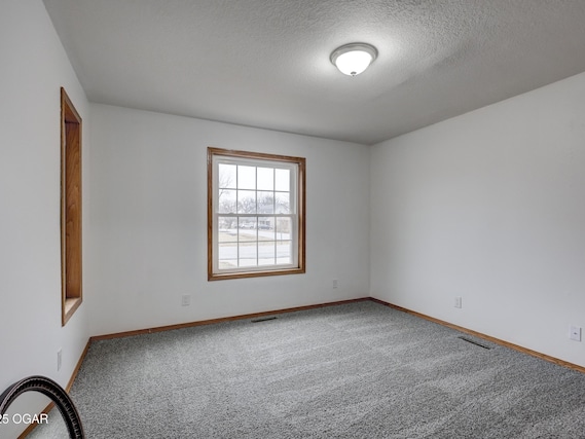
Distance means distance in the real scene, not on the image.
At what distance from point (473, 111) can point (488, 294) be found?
1986mm

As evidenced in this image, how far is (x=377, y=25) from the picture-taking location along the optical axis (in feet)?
6.43

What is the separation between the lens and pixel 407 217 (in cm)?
433

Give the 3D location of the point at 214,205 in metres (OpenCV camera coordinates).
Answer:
(-0.97, -0.18, 3.97)

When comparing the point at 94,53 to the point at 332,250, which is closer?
the point at 94,53

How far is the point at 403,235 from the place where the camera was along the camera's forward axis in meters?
4.39

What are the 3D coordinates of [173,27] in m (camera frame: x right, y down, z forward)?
(-0.75, -1.22, 2.03)

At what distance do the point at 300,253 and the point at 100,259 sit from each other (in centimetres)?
241

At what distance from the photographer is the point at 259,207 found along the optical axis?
4278mm

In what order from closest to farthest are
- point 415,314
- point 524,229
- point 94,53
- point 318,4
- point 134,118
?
1. point 318,4
2. point 94,53
3. point 524,229
4. point 134,118
5. point 415,314

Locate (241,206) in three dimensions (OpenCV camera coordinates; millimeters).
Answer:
(-664, -174, 4143)

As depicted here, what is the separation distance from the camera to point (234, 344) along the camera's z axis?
126 inches

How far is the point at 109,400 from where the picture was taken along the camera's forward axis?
222cm

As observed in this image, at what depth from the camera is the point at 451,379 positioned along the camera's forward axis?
2.43 m

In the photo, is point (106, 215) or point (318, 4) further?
point (106, 215)

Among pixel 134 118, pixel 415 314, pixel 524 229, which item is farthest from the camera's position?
pixel 415 314

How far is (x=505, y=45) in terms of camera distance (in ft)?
7.11

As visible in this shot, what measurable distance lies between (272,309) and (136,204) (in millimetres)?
2130

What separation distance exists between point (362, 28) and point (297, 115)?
1722mm

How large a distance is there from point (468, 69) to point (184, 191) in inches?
121

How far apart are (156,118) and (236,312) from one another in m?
2.48

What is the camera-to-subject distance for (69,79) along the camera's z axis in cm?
247

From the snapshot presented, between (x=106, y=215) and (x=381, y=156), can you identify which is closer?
(x=106, y=215)
